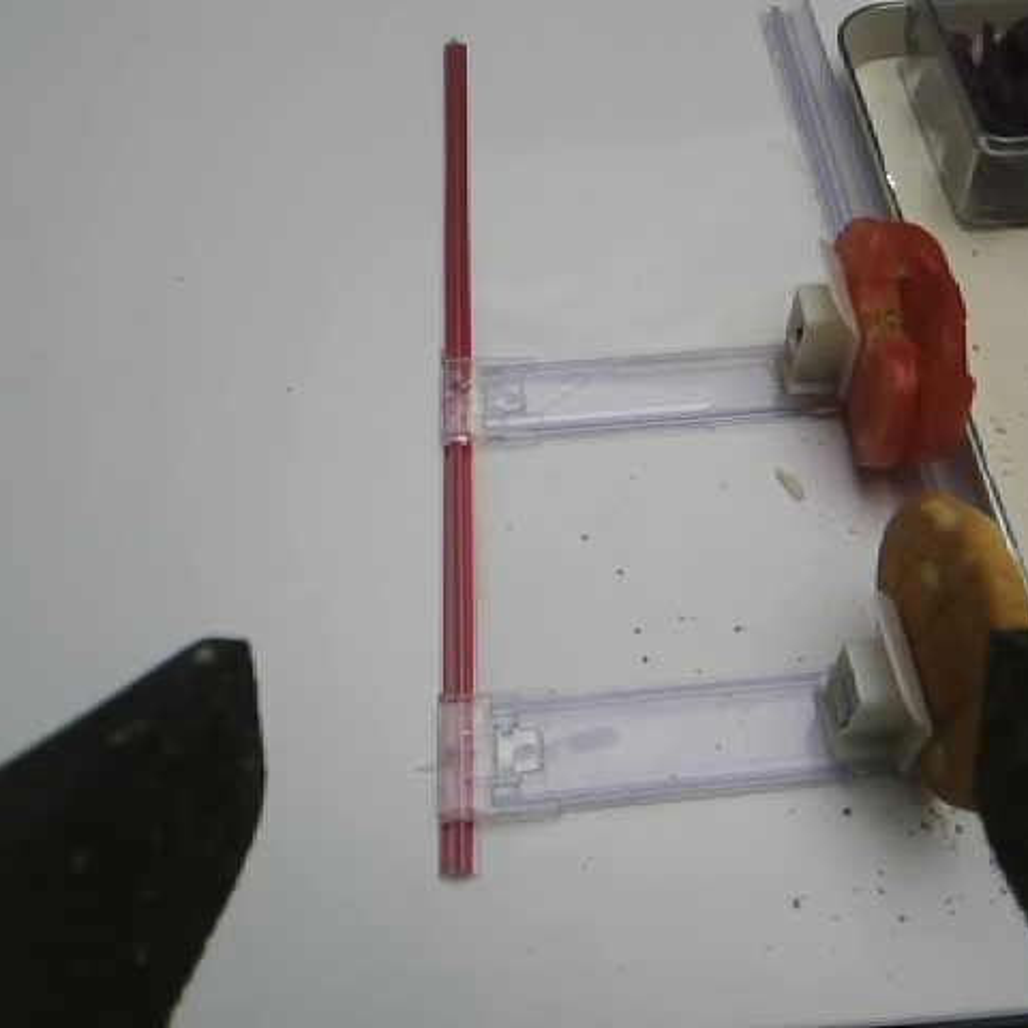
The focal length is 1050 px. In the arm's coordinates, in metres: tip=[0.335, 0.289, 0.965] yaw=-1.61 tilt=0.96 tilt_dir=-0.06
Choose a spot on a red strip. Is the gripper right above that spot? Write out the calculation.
Red strip: at (459, 515)
Going straight down, the gripper lands at: (597, 976)
Error right in the image ≈ -0.049 m
Error up in the image ≈ 0.151 m
Image right, in the arm's axes = (cos(yaw), sin(yaw)) = (cos(-1.61), sin(-1.61)) = (-0.039, -0.999)
Image up, in the arm's axes = (-sin(yaw), cos(yaw)) = (0.999, -0.039)
Move = error right × image right + error up × image up = -0.049 × (-0.039, -0.999) + 0.151 × (0.999, -0.039) = (0.153, 0.043) m
Goal = tip + move = (0.335, 0.289) + (0.153, 0.043) = (0.488, 0.332) m
Distance to move = √(0.153² + 0.043²) = 0.159 m
Lined up (within 0.02 m)? 0.159 ≥ 0.02, so no
